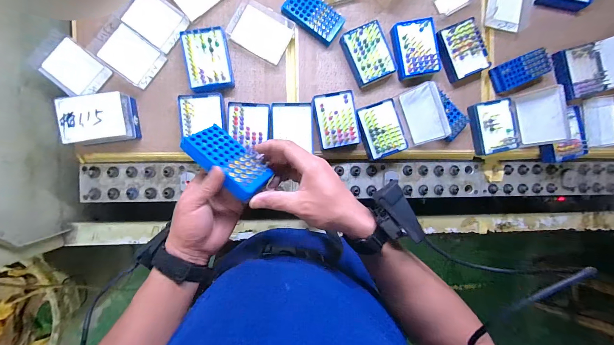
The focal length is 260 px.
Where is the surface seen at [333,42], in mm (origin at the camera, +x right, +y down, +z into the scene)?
(54, -263, 522)

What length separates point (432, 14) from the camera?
54.2 centimetres

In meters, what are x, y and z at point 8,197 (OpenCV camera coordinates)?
(-0.530, 0.044, 0.459)

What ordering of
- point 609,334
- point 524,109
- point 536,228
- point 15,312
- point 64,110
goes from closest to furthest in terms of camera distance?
point 64,110, point 524,109, point 536,228, point 15,312, point 609,334

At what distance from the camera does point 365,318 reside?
0.295 meters

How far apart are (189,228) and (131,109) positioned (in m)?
0.303

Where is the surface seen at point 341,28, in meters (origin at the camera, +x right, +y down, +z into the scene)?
(0.070, -0.290, 0.521)

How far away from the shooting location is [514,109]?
54.7 cm

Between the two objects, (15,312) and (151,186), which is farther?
(15,312)

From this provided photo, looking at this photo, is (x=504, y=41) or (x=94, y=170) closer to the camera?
(x=94, y=170)

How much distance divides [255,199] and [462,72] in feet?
1.632

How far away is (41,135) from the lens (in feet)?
1.684

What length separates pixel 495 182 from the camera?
0.575m

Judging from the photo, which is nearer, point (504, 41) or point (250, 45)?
point (250, 45)

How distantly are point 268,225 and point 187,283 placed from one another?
0.279m

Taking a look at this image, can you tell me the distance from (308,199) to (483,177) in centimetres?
47.5

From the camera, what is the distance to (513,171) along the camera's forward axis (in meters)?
0.574

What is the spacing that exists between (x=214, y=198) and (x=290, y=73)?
0.965 feet

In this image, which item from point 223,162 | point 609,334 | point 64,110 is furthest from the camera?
point 609,334

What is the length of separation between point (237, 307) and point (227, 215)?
0.416ft

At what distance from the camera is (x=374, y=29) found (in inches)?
19.55

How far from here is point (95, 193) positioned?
1.678 feet

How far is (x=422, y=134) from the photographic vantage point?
515mm
